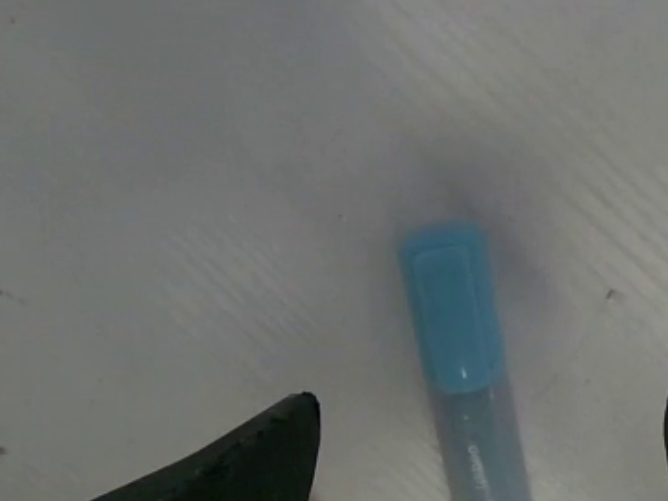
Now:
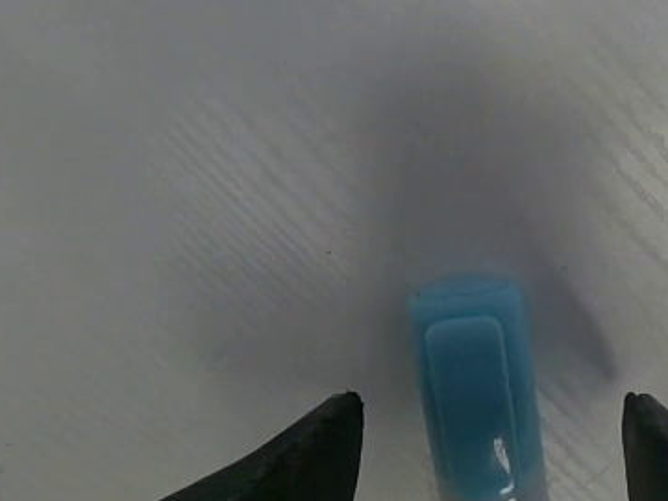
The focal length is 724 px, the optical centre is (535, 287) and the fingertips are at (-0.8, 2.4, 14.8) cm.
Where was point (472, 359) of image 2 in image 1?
[447, 278]
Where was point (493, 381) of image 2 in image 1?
[463, 295]
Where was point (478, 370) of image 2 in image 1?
[451, 286]
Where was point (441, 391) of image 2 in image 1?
[424, 301]
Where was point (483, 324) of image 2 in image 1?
[454, 252]
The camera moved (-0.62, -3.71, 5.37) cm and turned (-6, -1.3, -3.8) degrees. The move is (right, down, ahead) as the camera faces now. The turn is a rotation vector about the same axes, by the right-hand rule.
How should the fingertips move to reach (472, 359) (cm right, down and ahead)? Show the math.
Same point in image 1: (447, 278)
Lens distortion: small
With the camera's turn undone = (447, 278) rotated by (6, 1.3, 3.8) degrees = (466, 197)
Shift in y = 197 - 359 = -162 px
Pixels from centre = 197 - 287 = -90 px
Depth = (focal length * move down - pixels from centre * move ahead) / shift = (724 * (-3.71) - (-90) * 5.37) / (-162) = (-2686.04 - (-483.3)) / (-162) = -2202.74 / (-162) = 13.6 cm
Right of the camera = (x - centre x) * depth / focal length = (472 - 535) * 13.6 / 724 = -1.2 cm
Down from the camera = (y - centre y) * depth / focal length = (359 - 287) * 13.6 / 724 = 1.4 cm
Offset = (right, down, depth) - fingertips = (-1.2, 1.4, 13.6) - (-0.8, 2.4, 14.8) = (-0.4, -1.0, -1.2) cm
Would closing now pinch that exact spot? maybe
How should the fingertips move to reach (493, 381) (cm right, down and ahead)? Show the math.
Same point in image 1: (463, 295)
Lens distortion: small
With the camera's turn undone = (463, 295) rotated by (6, 1.3, 3.8) degrees = (481, 215)
Shift in y = 215 - 381 = -166 px
Pixels from centre = 215 - 287 = -72 px
Depth = (focal length * move down - pixels from centre * move ahead) / shift = (724 * (-3.71) - (-72) * 5.37) / (-166) = (-2686.04 - (-386.64)) / (-166) = -2299.4 / (-166) = 13.9 cm
Right of the camera = (x - centre x) * depth / focal length = (493 - 535) * 13.9 / 724 = -0.8 cm
Down from the camera = (y - centre y) * depth / focal length = (381 - 287) * 13.9 / 724 = 1.8 cm
Offset = (right, down, depth) - fingertips = (-0.8, 1.8, 13.9) - (-0.8, 2.4, 14.8) = (0.0, -0.6, -0.9) cm
Would closing now pinch that exact spot? maybe
